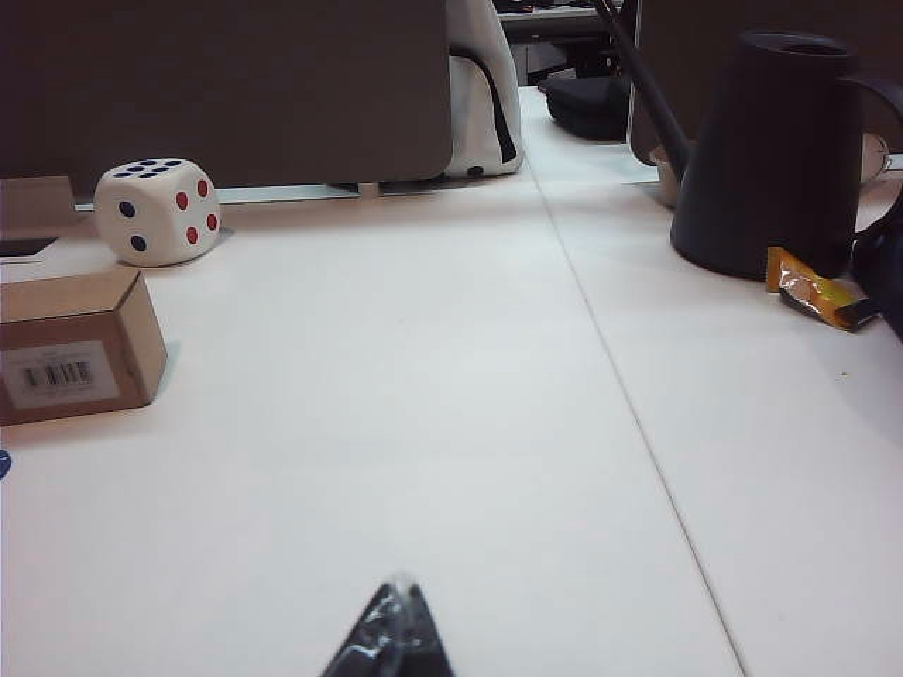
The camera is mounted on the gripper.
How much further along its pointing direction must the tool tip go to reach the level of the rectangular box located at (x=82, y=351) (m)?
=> 0.249 meters
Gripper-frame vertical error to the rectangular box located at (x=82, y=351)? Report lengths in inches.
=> 4.8 inches down
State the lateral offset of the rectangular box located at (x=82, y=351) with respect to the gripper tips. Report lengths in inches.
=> 8.5 inches to the left
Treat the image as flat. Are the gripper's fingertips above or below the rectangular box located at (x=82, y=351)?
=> below
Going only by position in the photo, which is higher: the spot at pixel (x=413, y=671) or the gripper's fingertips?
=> the gripper's fingertips
